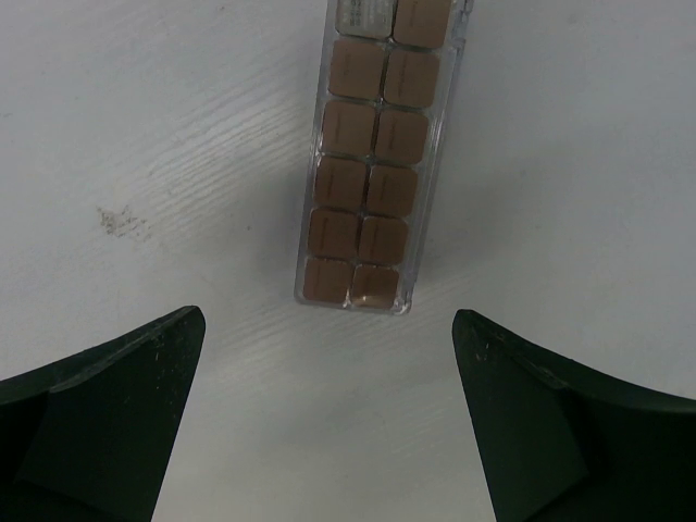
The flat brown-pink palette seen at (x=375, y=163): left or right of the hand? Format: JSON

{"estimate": "right"}

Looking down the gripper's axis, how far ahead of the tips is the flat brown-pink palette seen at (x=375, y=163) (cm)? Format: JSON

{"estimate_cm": 5.7}

